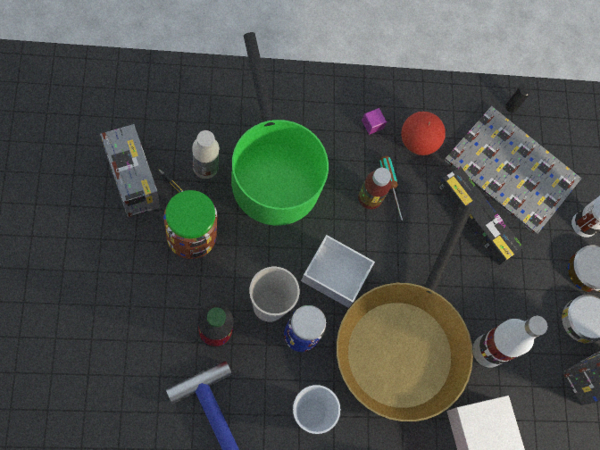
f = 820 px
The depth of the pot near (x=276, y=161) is 5 feet.
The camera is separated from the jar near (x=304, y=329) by 4 feet.
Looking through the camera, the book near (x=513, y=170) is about 5 feet away.
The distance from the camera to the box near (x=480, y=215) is 5 feet.
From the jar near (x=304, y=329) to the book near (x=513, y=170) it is 2 feet.
